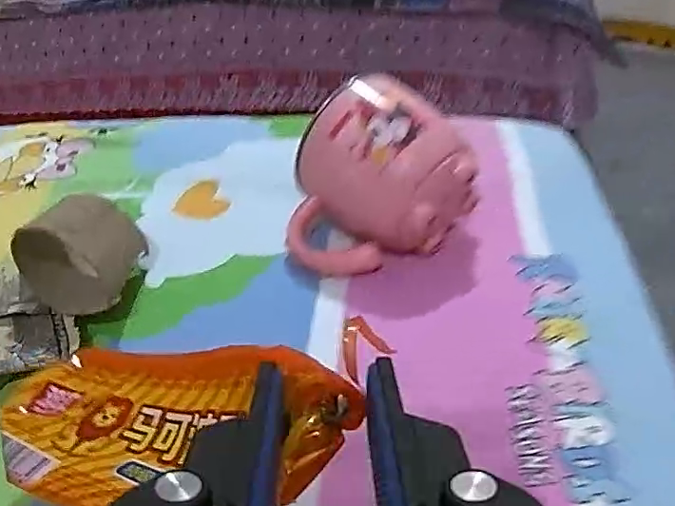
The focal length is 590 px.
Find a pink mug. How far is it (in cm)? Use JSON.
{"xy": [385, 167], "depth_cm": 26.7}
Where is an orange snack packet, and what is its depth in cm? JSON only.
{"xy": [100, 424], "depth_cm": 12.8}
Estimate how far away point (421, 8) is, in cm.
93.7
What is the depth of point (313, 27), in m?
0.991
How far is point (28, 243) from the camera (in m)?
0.249
